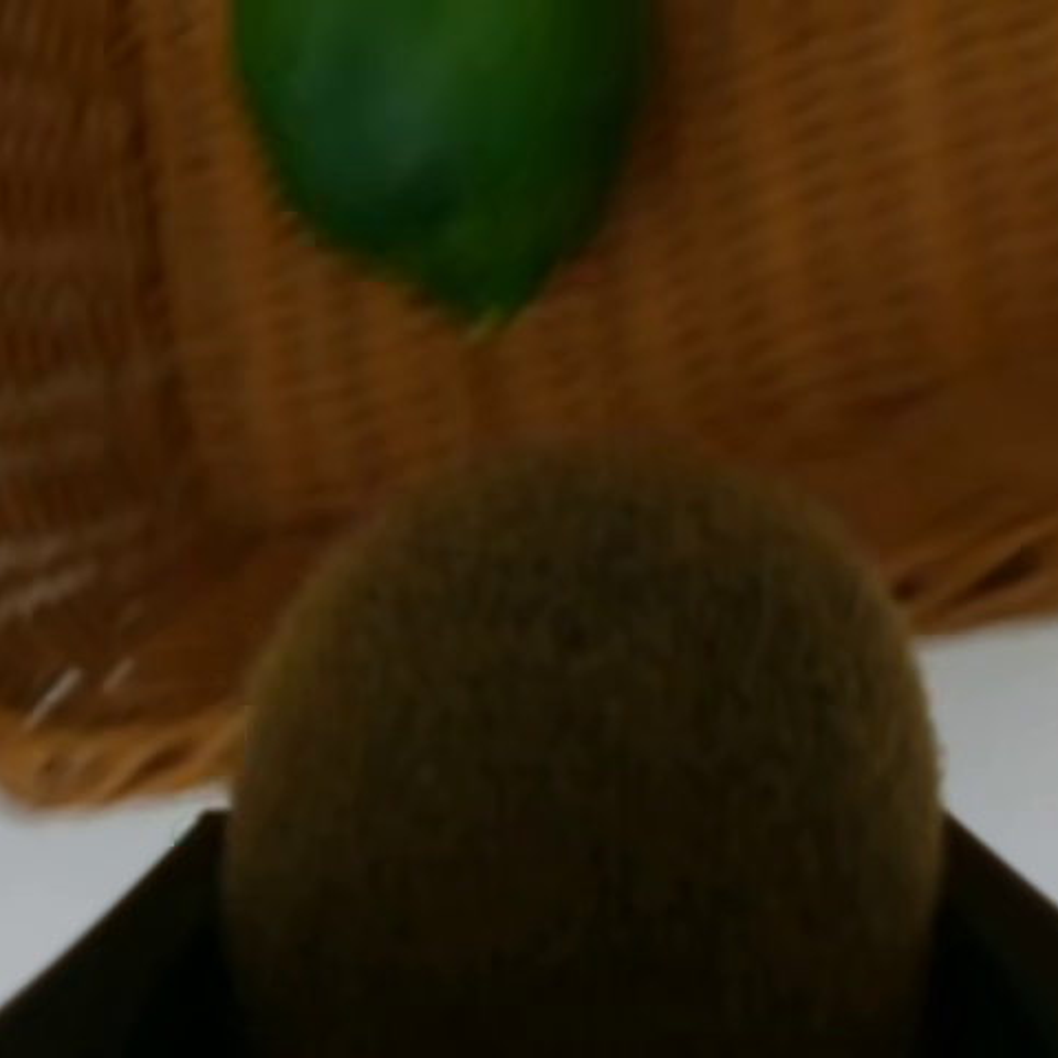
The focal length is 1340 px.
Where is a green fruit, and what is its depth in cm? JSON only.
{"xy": [446, 137], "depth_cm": 22.2}
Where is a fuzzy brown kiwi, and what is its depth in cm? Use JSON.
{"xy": [587, 792], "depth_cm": 10.6}
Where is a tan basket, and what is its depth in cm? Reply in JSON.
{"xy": [911, 265], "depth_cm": 24.0}
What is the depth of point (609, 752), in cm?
10.6
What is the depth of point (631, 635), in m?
0.11
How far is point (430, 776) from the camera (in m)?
0.11
